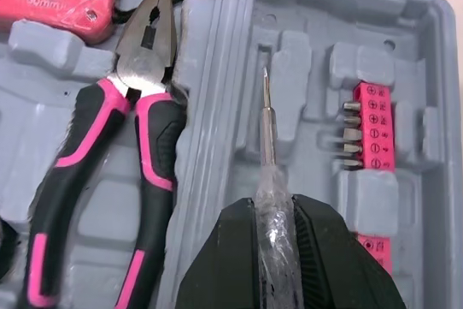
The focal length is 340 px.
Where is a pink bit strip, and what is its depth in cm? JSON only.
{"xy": [114, 101], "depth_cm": 14.8}
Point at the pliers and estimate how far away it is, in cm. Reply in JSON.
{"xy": [147, 45], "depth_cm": 15.9}
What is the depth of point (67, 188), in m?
0.139
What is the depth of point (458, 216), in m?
0.154
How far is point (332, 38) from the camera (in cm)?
18.2
